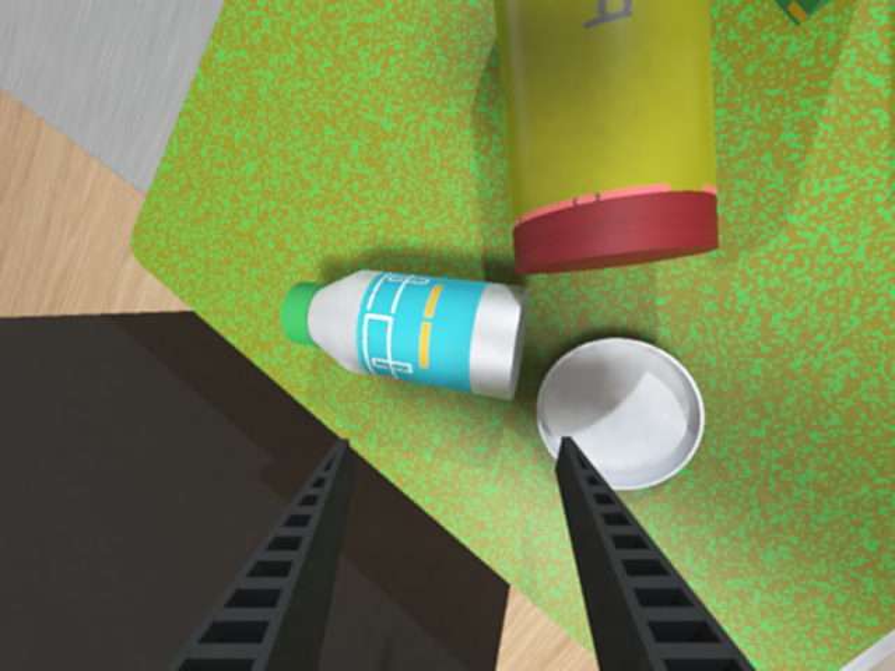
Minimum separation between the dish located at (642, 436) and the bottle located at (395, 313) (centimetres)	1.0
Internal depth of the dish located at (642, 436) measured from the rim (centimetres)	0.8
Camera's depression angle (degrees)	73
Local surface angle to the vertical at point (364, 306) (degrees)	68
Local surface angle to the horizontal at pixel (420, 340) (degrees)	2
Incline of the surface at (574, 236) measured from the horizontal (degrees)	21
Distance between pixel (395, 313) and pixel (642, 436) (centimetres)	11.8
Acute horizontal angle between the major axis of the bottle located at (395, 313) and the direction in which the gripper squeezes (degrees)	7
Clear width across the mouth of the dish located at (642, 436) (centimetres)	6.2
